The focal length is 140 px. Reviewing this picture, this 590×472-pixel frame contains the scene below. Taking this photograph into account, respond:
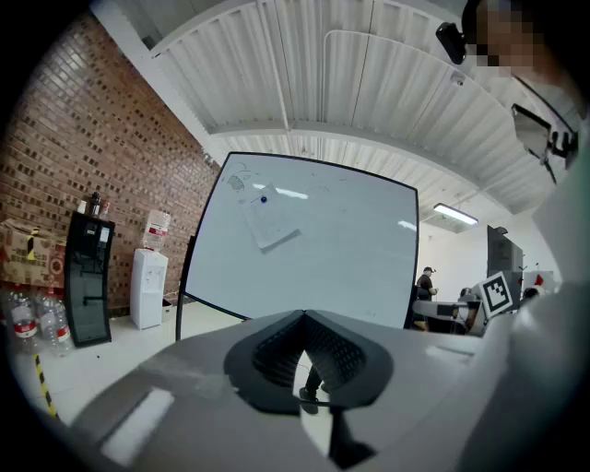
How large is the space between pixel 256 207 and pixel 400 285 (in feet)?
2.714

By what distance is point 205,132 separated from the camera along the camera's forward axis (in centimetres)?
159.8

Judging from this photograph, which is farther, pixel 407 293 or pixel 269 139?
pixel 269 139

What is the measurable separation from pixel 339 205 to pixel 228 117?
2178 mm

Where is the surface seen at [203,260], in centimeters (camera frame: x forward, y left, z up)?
(65.3, 49.7, -12.2)

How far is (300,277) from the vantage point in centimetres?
61.8

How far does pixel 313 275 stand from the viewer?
0.616 meters

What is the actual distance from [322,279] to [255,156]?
77.9 cm

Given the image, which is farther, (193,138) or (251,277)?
(193,138)

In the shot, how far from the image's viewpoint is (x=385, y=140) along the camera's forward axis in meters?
1.335

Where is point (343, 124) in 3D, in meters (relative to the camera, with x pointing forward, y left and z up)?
(1.424, -0.586, 1.424)

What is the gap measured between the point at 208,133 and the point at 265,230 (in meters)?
2.242

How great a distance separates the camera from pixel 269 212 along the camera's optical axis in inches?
26.93

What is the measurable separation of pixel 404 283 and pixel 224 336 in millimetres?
791

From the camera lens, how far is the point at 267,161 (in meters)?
0.731

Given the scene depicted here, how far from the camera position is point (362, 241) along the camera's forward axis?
2.061 feet

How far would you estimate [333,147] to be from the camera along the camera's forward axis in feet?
5.987

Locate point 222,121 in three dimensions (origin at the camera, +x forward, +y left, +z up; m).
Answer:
(1.593, 1.125, 1.767)

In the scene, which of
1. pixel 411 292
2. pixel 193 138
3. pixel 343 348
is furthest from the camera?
pixel 193 138

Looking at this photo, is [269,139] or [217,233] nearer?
[217,233]

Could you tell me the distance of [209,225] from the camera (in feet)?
2.274

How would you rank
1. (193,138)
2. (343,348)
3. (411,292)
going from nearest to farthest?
(343,348) → (411,292) → (193,138)

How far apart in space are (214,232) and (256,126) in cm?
173.6
